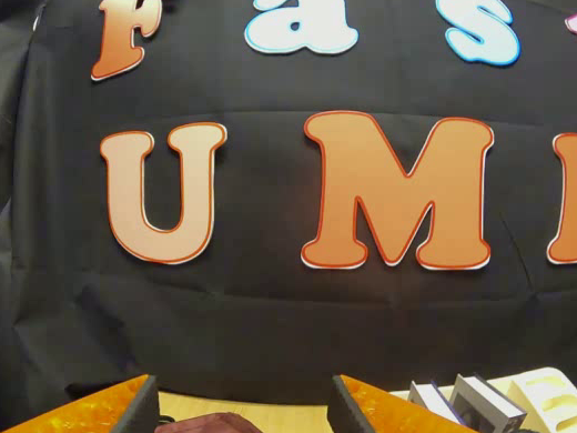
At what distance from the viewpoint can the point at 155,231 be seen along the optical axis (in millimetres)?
685

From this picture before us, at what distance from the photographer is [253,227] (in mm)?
662

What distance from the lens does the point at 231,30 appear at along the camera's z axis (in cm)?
65.8

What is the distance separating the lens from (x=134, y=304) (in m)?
0.716

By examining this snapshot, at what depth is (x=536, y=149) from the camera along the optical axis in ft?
1.976

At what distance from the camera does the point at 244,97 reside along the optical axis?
0.658 meters

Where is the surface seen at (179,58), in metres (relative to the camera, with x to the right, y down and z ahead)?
(-0.224, -0.390, 0.669)

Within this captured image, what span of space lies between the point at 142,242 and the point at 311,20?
64.2 cm

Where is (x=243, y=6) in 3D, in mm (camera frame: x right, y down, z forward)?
(-81, -530, 655)

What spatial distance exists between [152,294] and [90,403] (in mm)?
657

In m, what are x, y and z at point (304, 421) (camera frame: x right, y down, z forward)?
(0.051, 0.503, 0.654)

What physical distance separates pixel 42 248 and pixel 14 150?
0.891 feet

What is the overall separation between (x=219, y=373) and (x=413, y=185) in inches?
23.85

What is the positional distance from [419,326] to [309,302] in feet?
0.791

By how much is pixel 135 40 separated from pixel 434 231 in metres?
0.794

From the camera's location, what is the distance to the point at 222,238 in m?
0.668

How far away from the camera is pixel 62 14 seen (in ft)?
2.253

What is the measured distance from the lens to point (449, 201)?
2.054 feet

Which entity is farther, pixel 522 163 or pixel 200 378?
pixel 200 378
